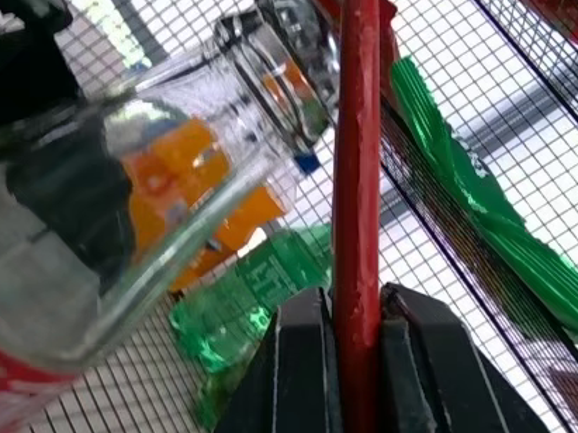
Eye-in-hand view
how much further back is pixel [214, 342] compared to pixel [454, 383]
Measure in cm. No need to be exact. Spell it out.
Thirty-five centimetres
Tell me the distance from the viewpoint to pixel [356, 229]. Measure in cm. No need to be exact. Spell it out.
Seven centimetres
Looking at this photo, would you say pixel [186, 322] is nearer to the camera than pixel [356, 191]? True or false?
False
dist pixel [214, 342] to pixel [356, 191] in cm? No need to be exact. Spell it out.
Thirty-five centimetres
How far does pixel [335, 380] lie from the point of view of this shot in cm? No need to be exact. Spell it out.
Seven centimetres
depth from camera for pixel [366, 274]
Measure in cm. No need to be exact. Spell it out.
Seven centimetres
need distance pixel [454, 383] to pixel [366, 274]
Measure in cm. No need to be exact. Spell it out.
Two centimetres
